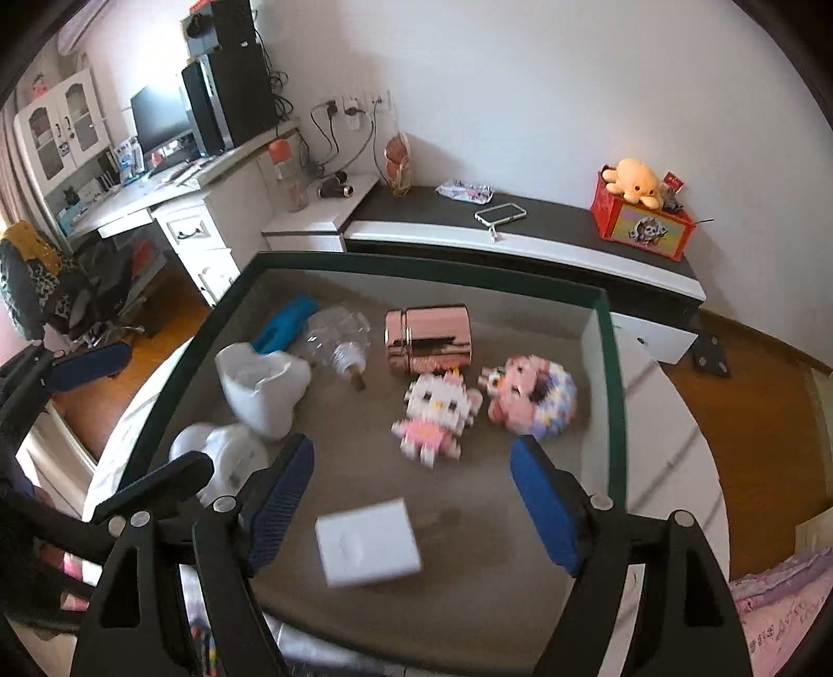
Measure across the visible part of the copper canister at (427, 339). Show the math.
Physical size ≈ 5.3 cm
Endpoints: (386, 343), (470, 336)
Size in pixels = √((470 - 386)² + (343 - 336)²) = 84 px
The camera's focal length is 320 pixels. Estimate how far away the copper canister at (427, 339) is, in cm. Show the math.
Distance from the camera = focal length · physical size / size in pixels = 320 · 5.3 / 84 = 20.2 cm
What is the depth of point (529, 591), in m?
0.134
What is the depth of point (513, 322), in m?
0.235
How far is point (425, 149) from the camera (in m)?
0.952
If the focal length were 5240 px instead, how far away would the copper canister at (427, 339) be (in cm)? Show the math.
Distance from the camera = focal length · physical size / size in pixels = 5240 · 5.3 / 84 = 330.6 cm
